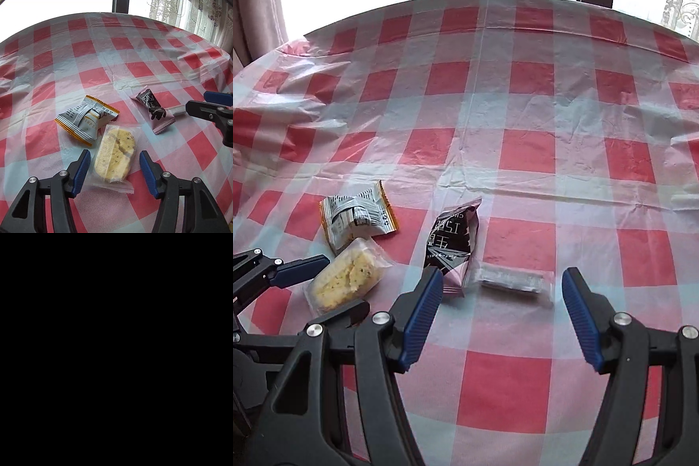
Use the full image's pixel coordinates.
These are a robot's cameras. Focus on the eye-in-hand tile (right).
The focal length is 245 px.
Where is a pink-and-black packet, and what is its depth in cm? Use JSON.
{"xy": [456, 243], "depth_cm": 17.4}
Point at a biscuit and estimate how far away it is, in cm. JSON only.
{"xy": [347, 279], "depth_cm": 15.0}
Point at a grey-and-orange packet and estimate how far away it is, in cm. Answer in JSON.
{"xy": [356, 215], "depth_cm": 17.8}
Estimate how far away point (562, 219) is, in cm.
20.7
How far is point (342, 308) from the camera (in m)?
0.126
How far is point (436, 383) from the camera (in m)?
0.124
